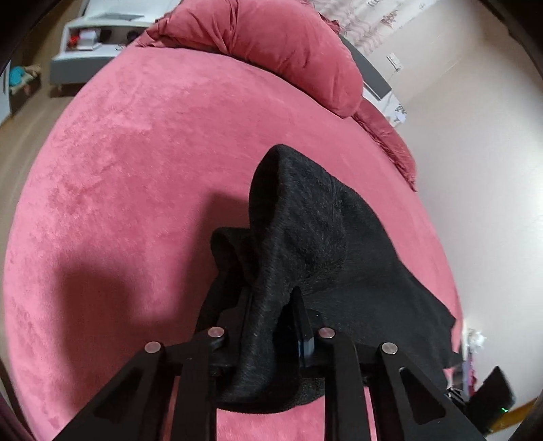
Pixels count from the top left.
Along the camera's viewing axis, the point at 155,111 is 21cm out.
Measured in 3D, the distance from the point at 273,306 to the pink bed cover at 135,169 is 18cm.
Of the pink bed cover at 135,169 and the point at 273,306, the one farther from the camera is the pink bed cover at 135,169.
